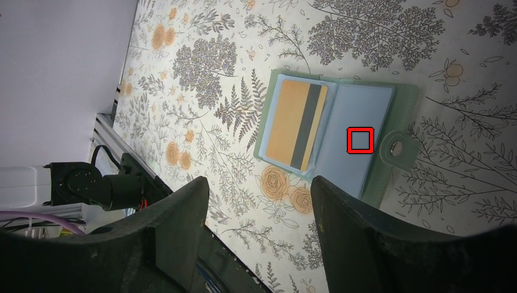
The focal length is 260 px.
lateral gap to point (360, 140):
right 3.2in
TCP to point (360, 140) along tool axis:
2.5in
